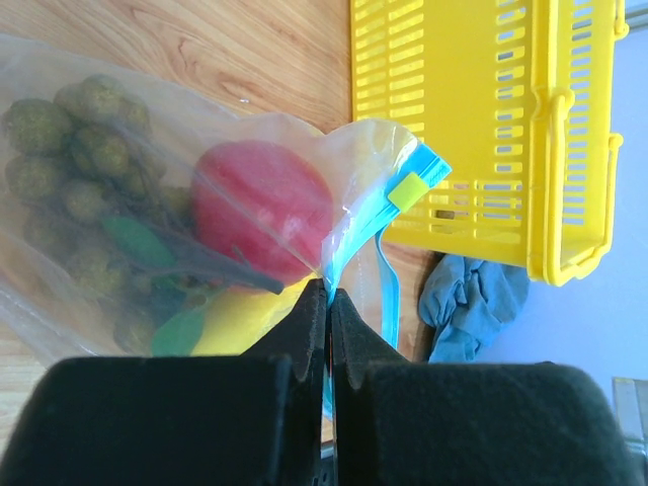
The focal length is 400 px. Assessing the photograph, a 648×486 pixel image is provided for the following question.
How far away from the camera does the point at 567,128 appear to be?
0.559 metres

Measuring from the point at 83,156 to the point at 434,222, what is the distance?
0.311m

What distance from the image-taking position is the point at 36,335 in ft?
0.850

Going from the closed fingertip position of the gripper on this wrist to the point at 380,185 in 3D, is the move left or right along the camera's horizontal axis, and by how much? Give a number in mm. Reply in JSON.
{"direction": "right", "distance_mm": 21}

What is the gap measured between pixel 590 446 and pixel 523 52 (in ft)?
1.214

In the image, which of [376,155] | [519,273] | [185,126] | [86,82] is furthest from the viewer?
[519,273]

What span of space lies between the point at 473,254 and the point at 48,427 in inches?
15.11

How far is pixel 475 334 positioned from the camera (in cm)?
62.6

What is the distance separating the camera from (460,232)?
0.388m

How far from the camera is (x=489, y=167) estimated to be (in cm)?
35.8

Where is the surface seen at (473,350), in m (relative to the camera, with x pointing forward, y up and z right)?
(0.667, -0.176, 0.242)

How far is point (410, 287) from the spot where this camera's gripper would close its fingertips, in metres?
0.489

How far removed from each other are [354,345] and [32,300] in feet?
0.855

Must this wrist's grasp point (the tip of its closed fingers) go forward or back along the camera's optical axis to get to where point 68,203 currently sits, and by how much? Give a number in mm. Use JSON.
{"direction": "forward", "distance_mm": 107}

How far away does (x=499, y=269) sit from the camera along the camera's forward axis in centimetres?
68.6

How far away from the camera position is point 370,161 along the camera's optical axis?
0.165 meters

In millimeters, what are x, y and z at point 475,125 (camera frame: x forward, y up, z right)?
(364, 112, 134)

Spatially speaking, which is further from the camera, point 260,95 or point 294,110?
point 294,110

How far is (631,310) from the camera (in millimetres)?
628

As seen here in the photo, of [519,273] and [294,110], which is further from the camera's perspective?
[519,273]

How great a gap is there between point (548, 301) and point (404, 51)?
52.7cm

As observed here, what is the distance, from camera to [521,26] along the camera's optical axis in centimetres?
32.4

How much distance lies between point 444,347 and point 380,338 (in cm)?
59.0

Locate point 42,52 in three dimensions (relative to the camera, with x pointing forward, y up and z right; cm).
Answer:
(25.6, 12.7, -18.9)

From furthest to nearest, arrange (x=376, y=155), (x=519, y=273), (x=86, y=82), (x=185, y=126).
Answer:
(x=519, y=273)
(x=185, y=126)
(x=86, y=82)
(x=376, y=155)

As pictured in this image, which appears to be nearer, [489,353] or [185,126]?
[185,126]

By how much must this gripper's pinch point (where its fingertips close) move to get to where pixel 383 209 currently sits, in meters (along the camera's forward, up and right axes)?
(0.007, 0.033, 0.022)
